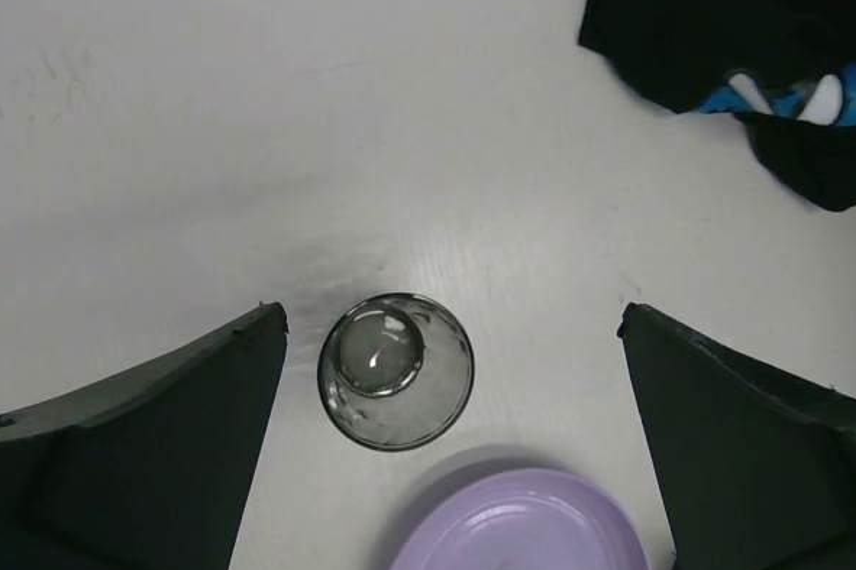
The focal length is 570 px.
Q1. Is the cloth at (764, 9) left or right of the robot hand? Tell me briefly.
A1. Compared with the jaws, the cloth at (764, 9) is off to the right.

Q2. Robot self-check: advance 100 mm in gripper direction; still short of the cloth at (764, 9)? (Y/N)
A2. Y.

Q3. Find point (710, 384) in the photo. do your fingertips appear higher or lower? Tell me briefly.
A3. In the photo, the fingertips appear higher than point (710, 384).

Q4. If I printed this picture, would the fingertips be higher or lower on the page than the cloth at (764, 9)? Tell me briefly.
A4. The fingertips are lower in the picture.

